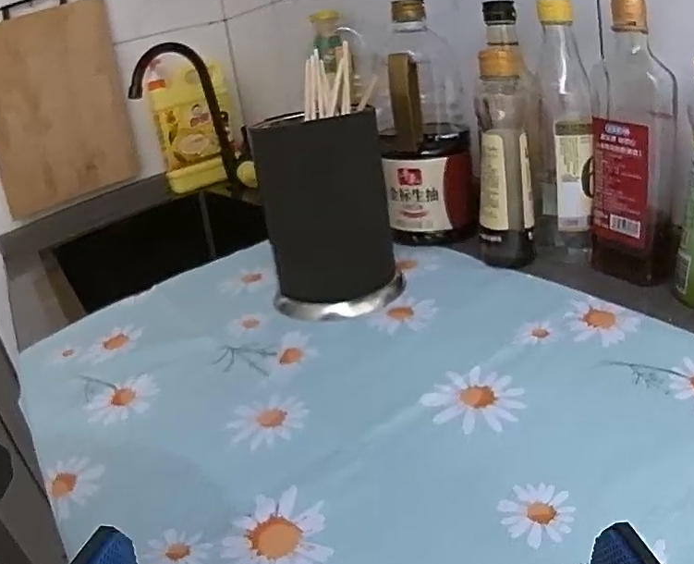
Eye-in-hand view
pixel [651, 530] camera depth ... 0.229 m
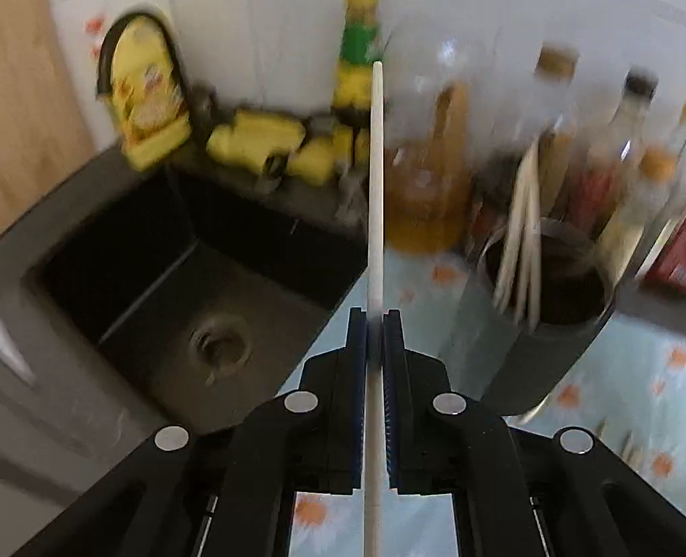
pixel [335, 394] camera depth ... 0.090 m
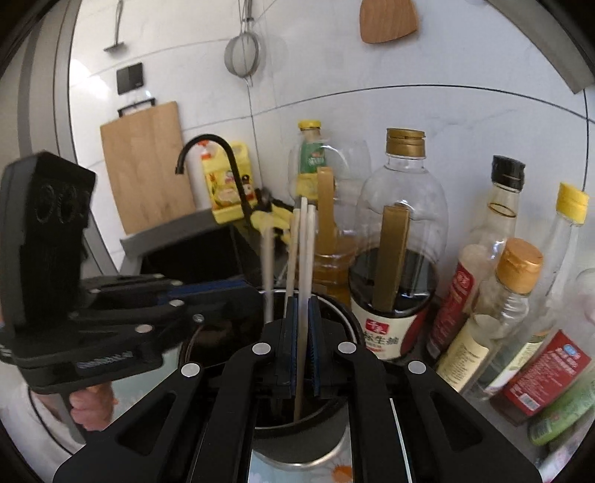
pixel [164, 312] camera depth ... 0.091 m
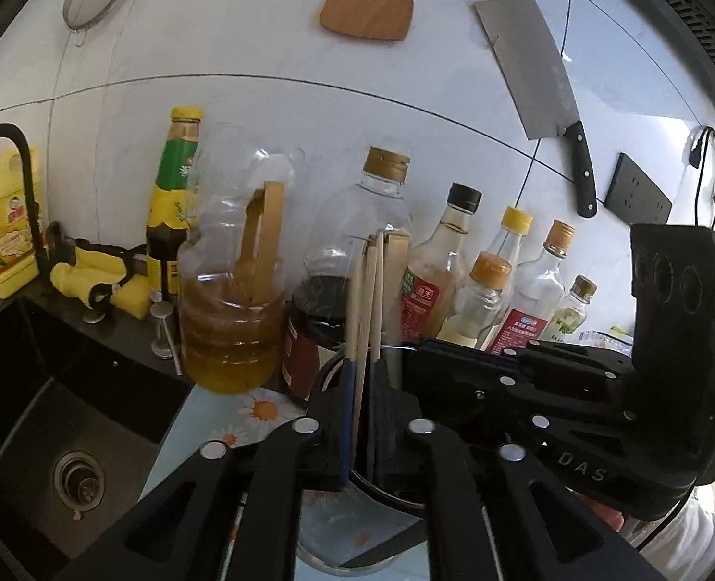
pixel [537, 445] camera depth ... 0.078 m
